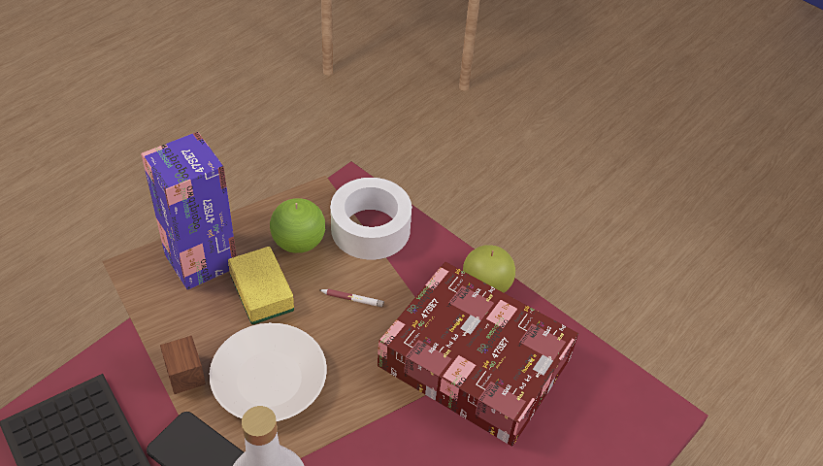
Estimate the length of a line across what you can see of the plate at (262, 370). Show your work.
Physical span ≈ 14.4 cm
Endpoints: (211, 366), (325, 376)
Span in pixels = √((325 − 211)² + (376 − 366)²) = 114 px
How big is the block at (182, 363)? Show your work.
Physical span ≈ 6.3 cm
Endpoints: (175, 340), (190, 388)
Span in pixels = √((190 − 175)² + (388 − 340)²) = 50 px
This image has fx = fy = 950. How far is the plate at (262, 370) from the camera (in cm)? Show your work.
Distance = focal length × physical span ÷ span in pixels = 950 × 14.4 ÷ 114 = 120.0 cm
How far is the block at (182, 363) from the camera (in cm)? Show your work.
Distance = focal length × physical span ÷ span in pixels = 950 × 6.3 ÷ 50 = 119.7 cm
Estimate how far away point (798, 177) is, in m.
2.455
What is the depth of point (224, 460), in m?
1.119
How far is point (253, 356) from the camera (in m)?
1.220
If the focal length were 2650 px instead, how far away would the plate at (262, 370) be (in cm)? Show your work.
Distance = focal length × physical span ÷ span in pixels = 2650 × 14.4 ÷ 114 = 334.7 cm
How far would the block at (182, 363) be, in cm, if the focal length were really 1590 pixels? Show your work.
Distance = focal length × physical span ÷ span in pixels = 1590 × 6.3 ÷ 50 = 200.3 cm
